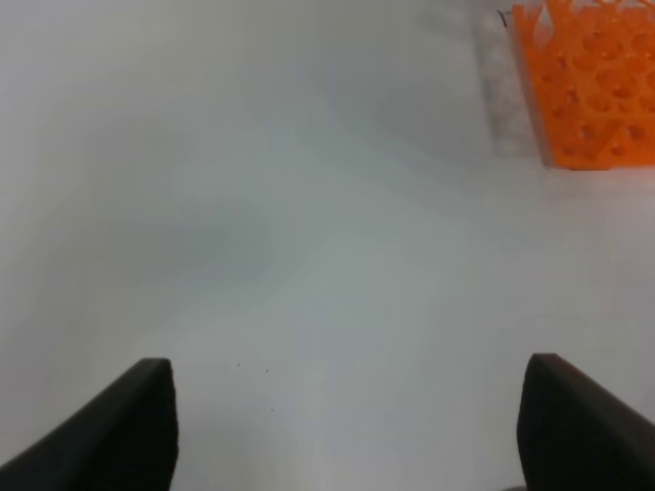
The z-distance from the camera to the spot at (x=550, y=24) is 41.4 centimetres.
From the lens, the spot at (x=55, y=294) is about 34.1 centimetres away.
Depth-wise, of the spot at (x=125, y=48) and the spot at (x=102, y=362), the nearer is the spot at (x=102, y=362).
